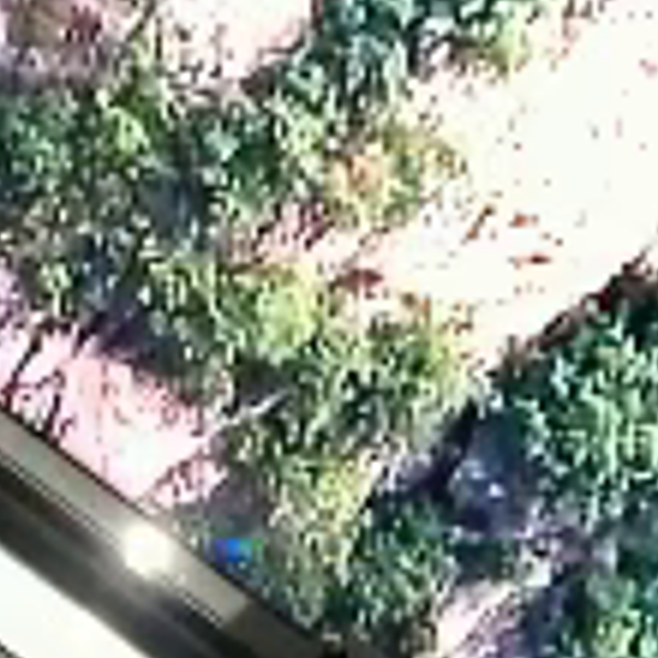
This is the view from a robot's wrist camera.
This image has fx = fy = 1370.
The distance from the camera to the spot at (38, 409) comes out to 0.323 m.
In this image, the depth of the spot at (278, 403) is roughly 0.316 m.
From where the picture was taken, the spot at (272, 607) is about 0.324 m away.
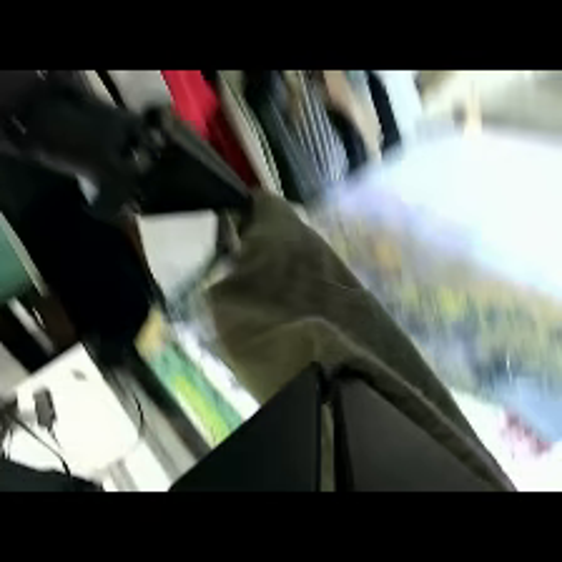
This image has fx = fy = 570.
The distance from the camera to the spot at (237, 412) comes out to 0.829 m.
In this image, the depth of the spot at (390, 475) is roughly 0.102 m.
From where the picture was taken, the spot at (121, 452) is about 0.840 m away.
